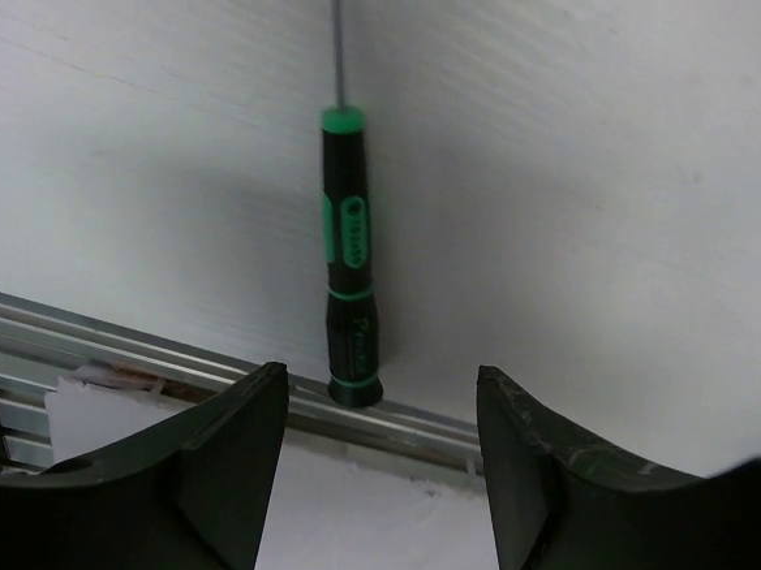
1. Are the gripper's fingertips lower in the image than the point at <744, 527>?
Nope
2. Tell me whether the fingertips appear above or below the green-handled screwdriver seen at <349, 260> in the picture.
Below
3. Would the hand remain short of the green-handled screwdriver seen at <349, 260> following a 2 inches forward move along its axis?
Nope
